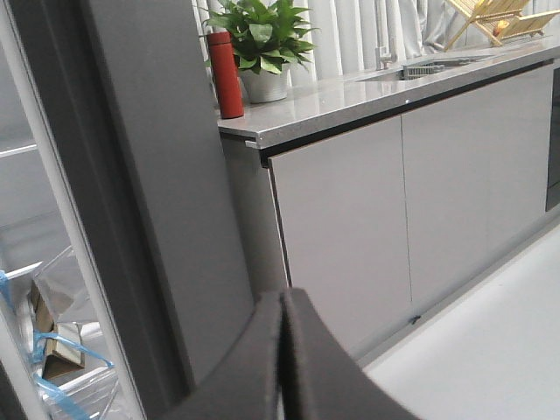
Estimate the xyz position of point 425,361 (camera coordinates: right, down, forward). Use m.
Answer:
(0.398, 0.434, 1.163)

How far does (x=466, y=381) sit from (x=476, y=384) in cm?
2.3

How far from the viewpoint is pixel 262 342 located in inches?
3.34

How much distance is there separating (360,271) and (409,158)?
40.7 centimetres

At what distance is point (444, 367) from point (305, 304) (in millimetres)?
1193

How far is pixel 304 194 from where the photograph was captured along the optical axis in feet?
3.958

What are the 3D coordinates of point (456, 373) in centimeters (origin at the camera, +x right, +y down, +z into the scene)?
(46.2, 44.7, 112.2)

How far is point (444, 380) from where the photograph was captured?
110.8 centimetres

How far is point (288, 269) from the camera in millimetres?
1188

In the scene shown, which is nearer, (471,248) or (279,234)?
(279,234)

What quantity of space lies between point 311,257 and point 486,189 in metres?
0.898

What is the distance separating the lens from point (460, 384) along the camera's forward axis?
109.2 centimetres

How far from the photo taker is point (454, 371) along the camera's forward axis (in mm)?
1125

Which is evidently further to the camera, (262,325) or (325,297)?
(325,297)

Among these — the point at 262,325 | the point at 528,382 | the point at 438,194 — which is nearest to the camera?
the point at 262,325

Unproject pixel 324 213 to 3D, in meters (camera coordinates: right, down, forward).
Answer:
(0.138, 0.039, 1.257)

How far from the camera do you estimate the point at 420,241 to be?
1.508 metres

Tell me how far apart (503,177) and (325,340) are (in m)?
1.930

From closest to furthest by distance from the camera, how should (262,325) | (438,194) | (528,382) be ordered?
1. (262,325)
2. (528,382)
3. (438,194)

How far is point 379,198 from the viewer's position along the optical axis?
4.542 feet

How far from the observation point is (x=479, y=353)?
1169 mm

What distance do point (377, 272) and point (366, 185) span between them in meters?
0.293

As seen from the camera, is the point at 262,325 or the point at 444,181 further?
the point at 444,181
